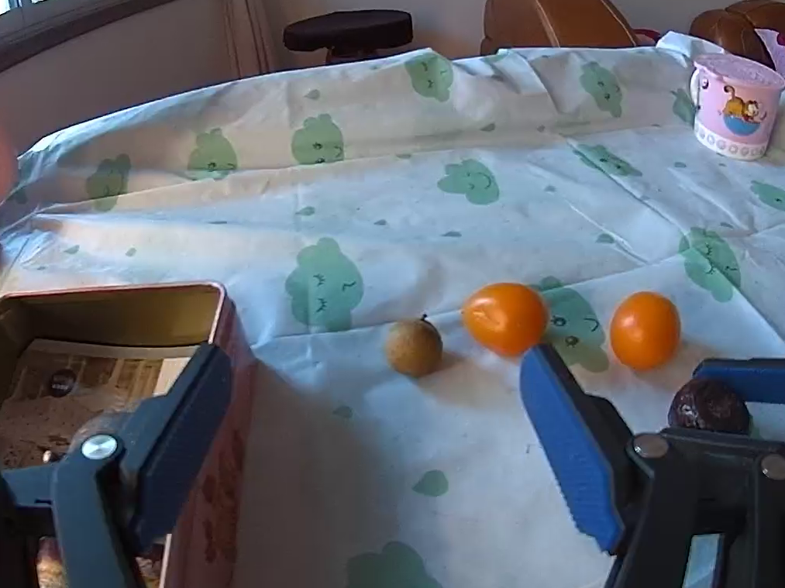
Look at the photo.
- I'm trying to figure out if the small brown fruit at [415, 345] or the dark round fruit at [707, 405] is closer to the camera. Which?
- Going with the dark round fruit.
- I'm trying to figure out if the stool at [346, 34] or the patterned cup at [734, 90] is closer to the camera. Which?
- Going with the patterned cup.
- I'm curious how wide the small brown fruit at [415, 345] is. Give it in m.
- Something like 0.026 m.
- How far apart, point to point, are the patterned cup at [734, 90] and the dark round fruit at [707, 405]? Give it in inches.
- 13.6 in or so.
